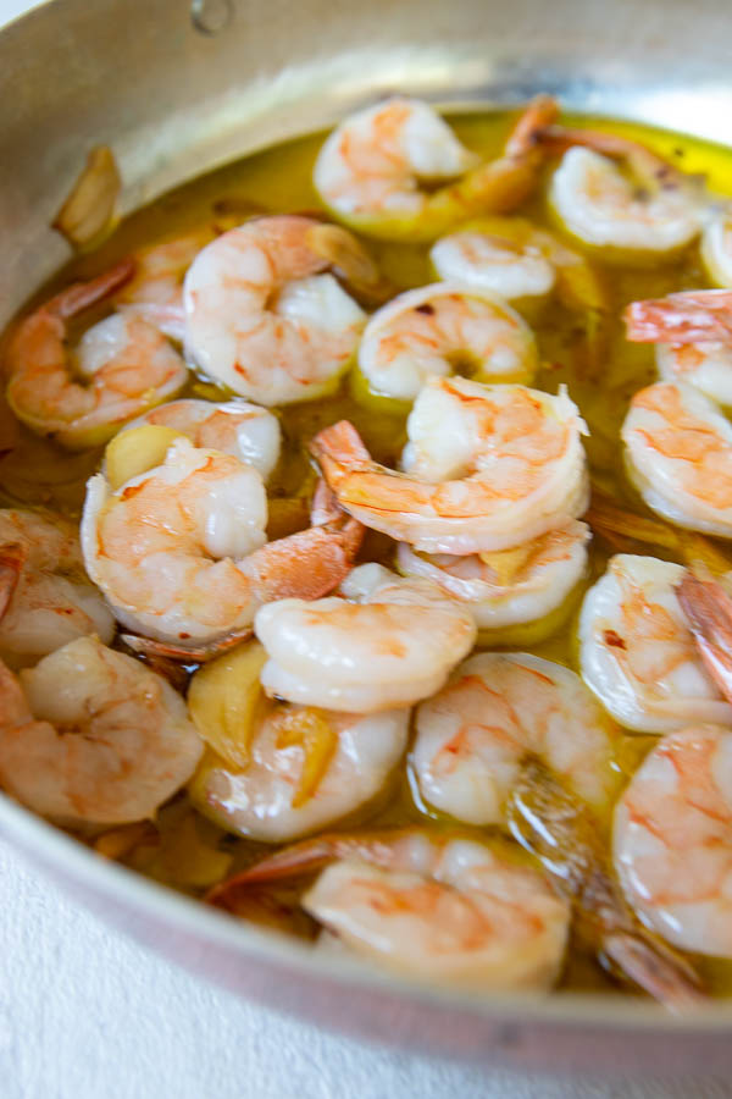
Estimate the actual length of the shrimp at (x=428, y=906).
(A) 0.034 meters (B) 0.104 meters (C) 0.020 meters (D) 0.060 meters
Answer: (D)
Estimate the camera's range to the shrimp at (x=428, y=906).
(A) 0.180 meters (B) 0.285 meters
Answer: (B)
